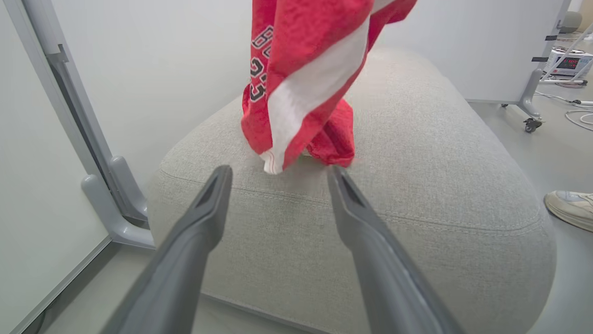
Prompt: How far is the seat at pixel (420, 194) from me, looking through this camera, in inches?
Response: Roughly 11.2 in.

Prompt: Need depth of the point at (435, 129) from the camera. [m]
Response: Roughly 0.370 m.

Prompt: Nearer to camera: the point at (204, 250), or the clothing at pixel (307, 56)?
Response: The point at (204, 250).

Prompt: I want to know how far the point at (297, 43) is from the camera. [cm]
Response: Roughly 16.2 cm.

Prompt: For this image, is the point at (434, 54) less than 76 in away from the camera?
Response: Yes.

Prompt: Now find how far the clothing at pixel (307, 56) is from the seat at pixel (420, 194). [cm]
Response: Roughly 20.6 cm.

